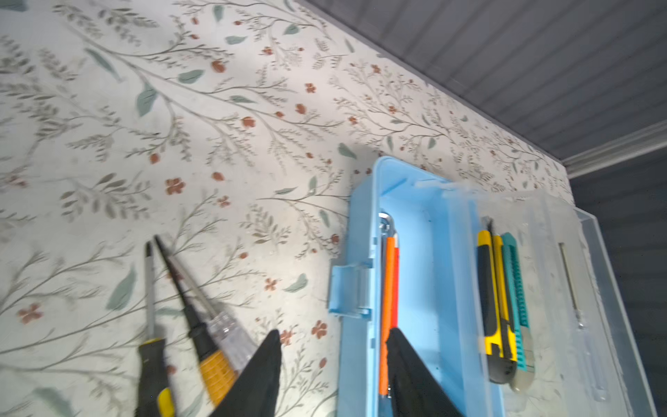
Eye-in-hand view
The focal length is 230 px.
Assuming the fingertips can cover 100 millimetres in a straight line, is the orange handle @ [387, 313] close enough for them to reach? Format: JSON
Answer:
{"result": false}
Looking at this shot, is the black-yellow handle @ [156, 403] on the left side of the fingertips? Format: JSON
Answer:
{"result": true}
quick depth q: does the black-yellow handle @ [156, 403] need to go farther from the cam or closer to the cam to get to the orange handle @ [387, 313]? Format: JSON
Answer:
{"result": "farther"}
